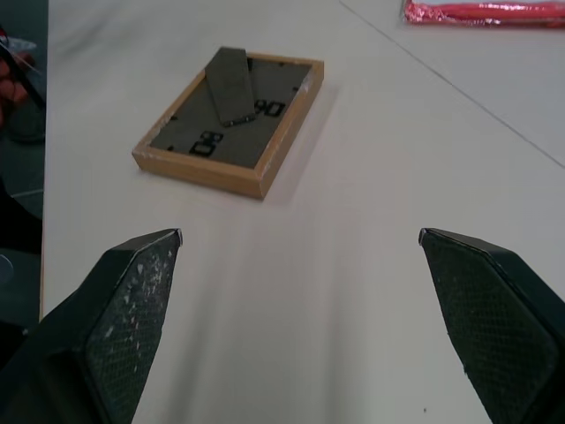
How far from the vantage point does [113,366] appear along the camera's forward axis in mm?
62

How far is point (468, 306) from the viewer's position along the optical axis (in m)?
0.079

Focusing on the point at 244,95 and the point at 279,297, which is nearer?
the point at 279,297

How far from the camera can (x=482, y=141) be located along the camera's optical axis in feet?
0.828

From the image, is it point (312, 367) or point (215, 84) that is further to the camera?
point (215, 84)

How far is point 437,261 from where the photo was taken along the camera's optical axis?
9.5 cm

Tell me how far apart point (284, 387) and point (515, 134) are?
23.8 cm

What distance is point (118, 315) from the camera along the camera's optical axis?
0.064 metres

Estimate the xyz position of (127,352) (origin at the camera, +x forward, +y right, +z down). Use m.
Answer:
(0.067, -0.029, 0.027)

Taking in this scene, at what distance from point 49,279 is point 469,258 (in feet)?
0.773

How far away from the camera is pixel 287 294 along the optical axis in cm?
19.9

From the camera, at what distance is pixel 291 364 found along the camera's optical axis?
0.177m

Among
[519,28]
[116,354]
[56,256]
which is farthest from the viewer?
[519,28]

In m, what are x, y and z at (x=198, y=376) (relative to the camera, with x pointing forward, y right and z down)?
(0.177, -0.041, 0.084)

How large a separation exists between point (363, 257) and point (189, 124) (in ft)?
0.531

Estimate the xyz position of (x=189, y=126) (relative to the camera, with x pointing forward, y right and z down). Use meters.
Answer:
(0.264, -0.067, -0.065)

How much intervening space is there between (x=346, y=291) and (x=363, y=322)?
2.0 centimetres

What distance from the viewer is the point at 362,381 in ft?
0.551

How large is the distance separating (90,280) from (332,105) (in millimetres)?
265

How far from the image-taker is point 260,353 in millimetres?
181

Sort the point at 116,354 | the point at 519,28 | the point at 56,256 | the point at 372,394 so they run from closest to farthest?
the point at 116,354 → the point at 372,394 → the point at 56,256 → the point at 519,28

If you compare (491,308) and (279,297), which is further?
(279,297)

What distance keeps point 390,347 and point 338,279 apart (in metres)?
0.045
